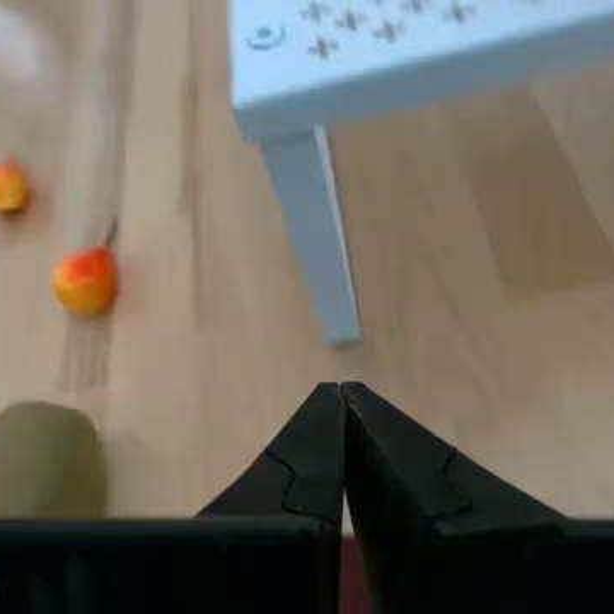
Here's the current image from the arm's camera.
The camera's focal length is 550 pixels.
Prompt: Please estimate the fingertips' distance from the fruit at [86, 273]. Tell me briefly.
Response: My estimate: 19.7 centimeters.

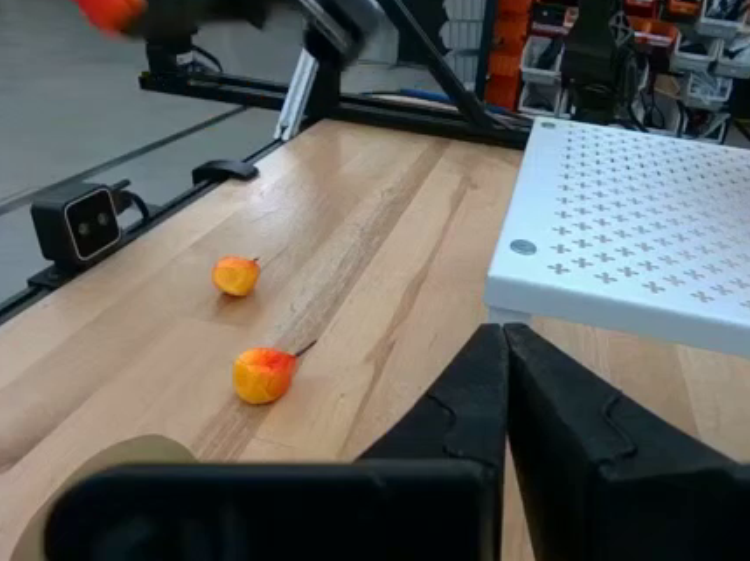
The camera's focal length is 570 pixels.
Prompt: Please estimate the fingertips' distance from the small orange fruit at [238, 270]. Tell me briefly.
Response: My estimate: 31.4 centimeters.

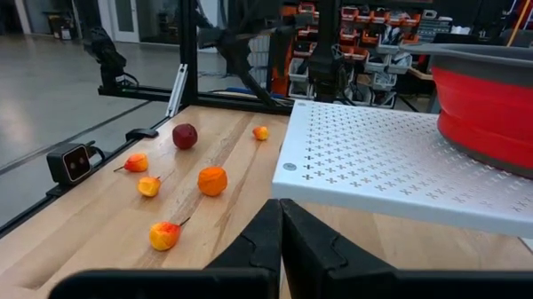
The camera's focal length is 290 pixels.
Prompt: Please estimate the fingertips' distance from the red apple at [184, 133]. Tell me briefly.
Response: My estimate: 44.7 centimeters.

